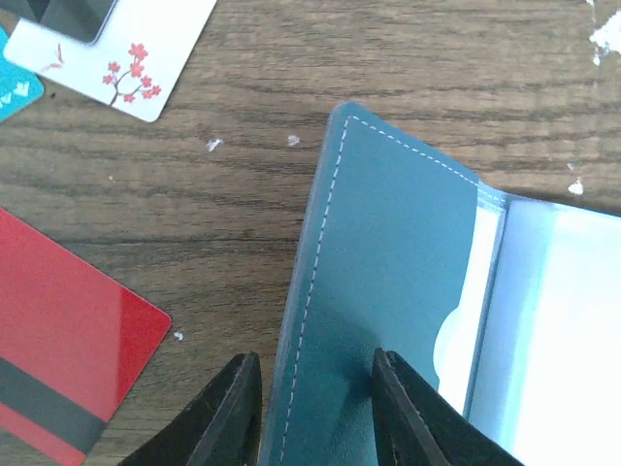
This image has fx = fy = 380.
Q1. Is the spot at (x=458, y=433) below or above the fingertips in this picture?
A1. below

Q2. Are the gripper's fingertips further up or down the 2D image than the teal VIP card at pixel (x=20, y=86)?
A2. down

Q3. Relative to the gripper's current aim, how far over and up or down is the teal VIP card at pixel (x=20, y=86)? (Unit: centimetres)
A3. left 9.6 / up 6.4

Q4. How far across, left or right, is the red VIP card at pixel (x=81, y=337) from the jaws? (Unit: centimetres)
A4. left 7.4

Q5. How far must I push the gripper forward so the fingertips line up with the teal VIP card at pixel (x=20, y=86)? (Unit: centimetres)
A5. 5.9

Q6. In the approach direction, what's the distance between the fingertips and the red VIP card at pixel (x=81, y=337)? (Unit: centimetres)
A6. 2.2

